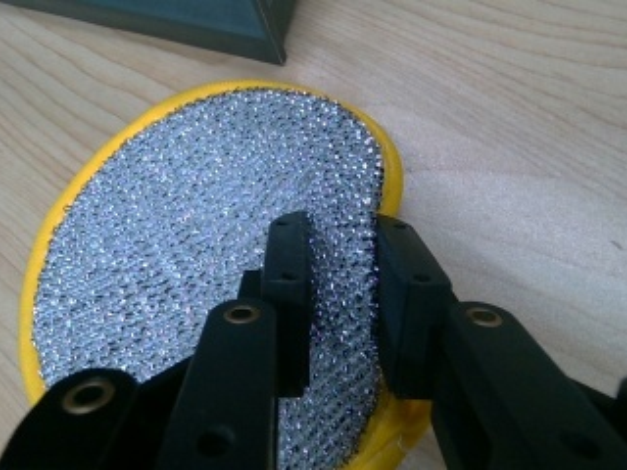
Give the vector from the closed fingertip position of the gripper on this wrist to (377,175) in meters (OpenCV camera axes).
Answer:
(0.009, -0.021, -0.009)

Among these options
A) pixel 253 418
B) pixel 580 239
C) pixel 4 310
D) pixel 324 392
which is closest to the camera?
pixel 253 418

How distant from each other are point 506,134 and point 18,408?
0.181 meters

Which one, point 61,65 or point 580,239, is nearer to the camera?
point 580,239

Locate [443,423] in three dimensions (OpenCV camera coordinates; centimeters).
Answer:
(2.2, 3.2, 7.3)

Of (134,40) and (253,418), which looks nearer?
(253,418)

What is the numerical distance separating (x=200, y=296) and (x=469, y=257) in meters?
0.075

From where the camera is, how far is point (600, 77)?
126 mm

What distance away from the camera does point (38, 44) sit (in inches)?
7.18

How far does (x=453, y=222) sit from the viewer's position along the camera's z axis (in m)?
0.125

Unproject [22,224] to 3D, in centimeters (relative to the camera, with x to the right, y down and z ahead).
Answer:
(-11.1, -0.4, 15.8)

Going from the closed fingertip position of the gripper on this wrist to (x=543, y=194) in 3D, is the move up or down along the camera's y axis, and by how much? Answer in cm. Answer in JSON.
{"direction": "up", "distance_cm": 1.8}

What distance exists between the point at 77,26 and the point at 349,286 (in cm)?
17.2

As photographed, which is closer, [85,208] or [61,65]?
[85,208]

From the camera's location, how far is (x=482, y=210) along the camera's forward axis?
4.90 inches

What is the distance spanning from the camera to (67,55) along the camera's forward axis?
0.176 m

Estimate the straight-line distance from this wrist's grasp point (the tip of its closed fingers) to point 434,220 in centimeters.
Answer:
3.4

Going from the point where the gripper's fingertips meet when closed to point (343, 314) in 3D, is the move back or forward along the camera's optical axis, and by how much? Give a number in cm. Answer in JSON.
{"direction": "back", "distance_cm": 2.1}

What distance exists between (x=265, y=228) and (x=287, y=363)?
1.52 inches

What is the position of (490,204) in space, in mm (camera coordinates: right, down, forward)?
(51, -9, 124)

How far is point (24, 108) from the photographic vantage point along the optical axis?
17.4 centimetres

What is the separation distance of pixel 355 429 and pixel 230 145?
0.259ft

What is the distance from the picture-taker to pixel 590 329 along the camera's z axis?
11.1 cm

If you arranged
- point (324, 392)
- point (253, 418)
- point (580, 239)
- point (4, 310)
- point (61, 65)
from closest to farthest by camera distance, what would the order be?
point (253, 418) < point (324, 392) < point (580, 239) < point (4, 310) < point (61, 65)

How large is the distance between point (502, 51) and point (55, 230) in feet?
0.486

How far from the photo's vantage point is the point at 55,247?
12.1 centimetres

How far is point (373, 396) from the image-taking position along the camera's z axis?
87 millimetres
